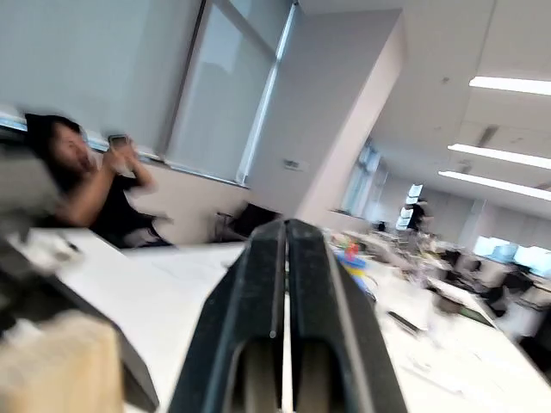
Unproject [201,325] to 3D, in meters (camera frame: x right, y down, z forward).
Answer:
(-0.018, 0.024, 0.059)

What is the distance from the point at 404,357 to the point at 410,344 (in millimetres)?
96

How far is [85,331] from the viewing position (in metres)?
0.099

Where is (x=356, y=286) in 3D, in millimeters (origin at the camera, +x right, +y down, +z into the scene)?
(20, 17, 66)

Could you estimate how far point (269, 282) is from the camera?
0.063 m

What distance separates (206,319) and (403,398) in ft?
0.141

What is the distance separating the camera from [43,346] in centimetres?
8.5

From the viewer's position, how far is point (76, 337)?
0.094 meters

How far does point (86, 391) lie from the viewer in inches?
3.64

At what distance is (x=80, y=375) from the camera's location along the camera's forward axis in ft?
0.299

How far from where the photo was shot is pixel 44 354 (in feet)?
0.274

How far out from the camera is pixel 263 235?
0.255 ft

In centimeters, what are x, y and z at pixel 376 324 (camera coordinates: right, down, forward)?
(2.3, 2.5, 6.1)

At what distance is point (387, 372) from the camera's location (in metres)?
0.053
